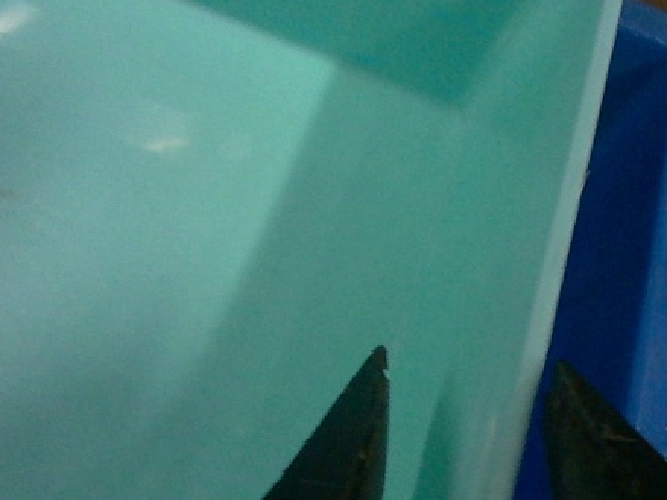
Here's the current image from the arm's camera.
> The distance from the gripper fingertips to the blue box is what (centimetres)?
9.7
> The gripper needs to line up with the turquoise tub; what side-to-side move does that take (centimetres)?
6.1 to the left
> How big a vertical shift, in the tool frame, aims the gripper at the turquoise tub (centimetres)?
0.4 up
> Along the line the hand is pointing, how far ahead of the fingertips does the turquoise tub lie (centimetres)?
11.4
